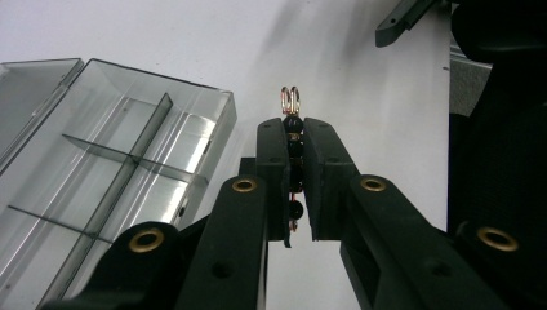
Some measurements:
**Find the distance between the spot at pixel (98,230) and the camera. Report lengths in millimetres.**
Approximately 198 mm.

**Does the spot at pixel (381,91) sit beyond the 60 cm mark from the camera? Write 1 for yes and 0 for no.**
0

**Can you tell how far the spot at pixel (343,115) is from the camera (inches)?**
Approximately 9.8 in.

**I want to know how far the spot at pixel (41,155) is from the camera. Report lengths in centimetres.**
Approximately 20.5 cm.

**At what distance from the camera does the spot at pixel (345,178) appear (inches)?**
Approximately 3.3 in.

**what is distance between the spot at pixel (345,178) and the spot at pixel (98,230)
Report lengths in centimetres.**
Approximately 19.1 cm.

